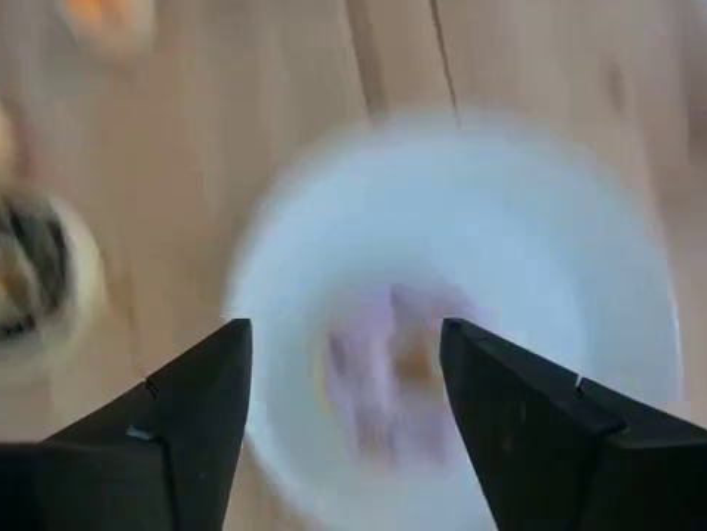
- In the camera's picture, would you move the gripper up or down to point at the pink sprinkled donut at <394, 369>?
A) up
B) down
- B
- Side offset from my fingertips to the pink sprinkled donut at <394, 369>?
A) 1 inch right
B) 1 inch left
- A
- The pink sprinkled donut at <394, 369>: still ahead of the fingertips after they advance 7 inches in the direction they face?
A) No
B) Yes
- A
